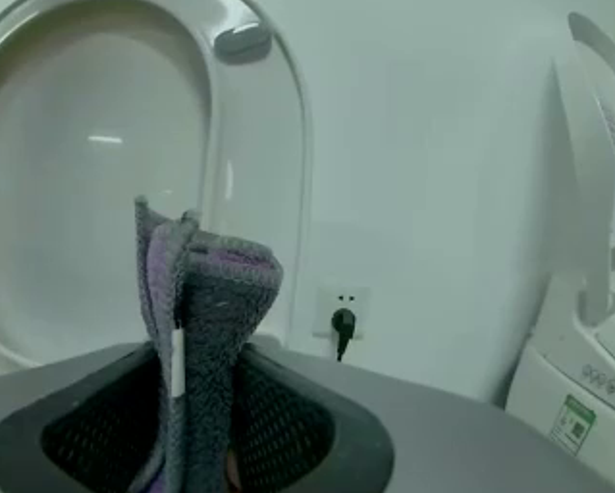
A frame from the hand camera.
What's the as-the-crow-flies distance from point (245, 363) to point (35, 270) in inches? 7.2in.
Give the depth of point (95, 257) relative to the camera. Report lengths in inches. 6.3in.
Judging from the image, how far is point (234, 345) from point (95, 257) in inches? 5.3in.
